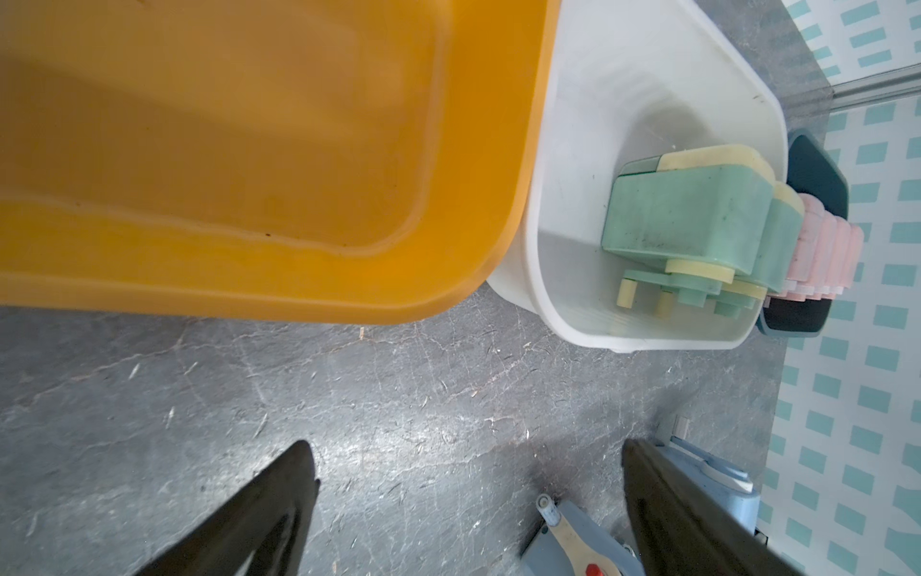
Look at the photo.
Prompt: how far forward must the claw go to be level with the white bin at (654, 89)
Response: ~18.2 centimetres.

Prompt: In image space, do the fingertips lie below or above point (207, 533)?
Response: Above.

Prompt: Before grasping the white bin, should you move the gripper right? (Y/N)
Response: Y.

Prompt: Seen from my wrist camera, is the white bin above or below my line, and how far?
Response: Up 9.7 centimetres.

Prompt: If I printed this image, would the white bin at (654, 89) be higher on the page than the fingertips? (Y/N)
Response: Y.

